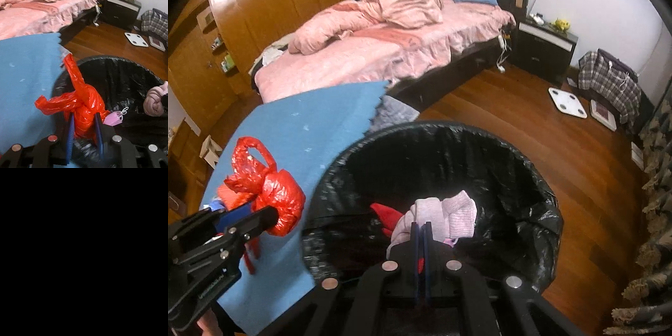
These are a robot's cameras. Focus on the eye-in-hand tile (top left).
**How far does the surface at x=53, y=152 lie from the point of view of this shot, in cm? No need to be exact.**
Close to 6 cm.

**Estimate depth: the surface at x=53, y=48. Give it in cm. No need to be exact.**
The surface at x=53, y=48 sits about 37 cm away.

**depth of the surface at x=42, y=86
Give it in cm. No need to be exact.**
Estimated at 28 cm.

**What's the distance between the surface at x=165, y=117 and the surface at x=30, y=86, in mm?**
Close to 364 mm.

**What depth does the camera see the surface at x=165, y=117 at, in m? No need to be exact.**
It's 0.26 m away.

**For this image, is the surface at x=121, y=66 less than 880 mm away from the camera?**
Yes.

